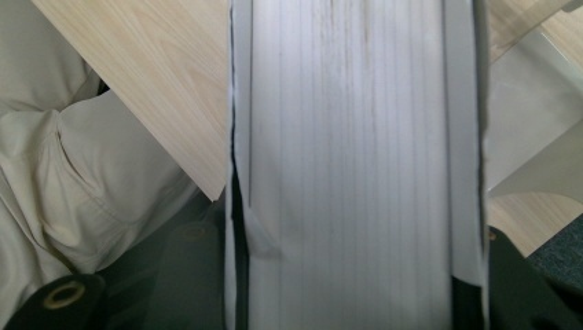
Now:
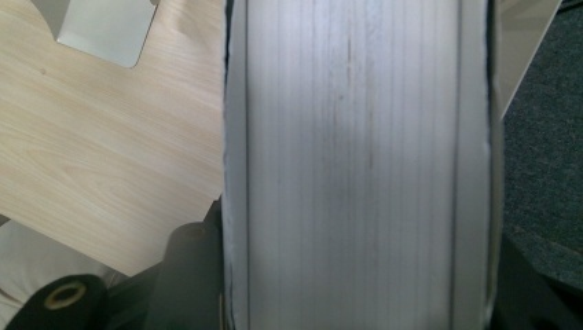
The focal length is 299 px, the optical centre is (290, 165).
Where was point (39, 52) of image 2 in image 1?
out of view
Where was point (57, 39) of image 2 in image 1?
out of view
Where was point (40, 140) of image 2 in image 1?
[178, 35]
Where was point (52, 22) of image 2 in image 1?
out of view
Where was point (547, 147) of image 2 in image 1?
out of view
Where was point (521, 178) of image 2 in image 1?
[549, 258]
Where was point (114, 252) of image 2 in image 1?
[207, 172]
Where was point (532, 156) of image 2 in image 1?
[570, 242]
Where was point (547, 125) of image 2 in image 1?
out of view
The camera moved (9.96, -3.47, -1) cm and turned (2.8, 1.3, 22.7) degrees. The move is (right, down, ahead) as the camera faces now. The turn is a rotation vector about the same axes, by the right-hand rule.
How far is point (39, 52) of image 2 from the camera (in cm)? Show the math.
In image 1: out of view, so can't triangulate
Depth by eye ≈ 29.6 cm
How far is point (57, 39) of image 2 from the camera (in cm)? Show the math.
In image 1: out of view, so can't triangulate
Depth by eye ≈ 29.3 cm
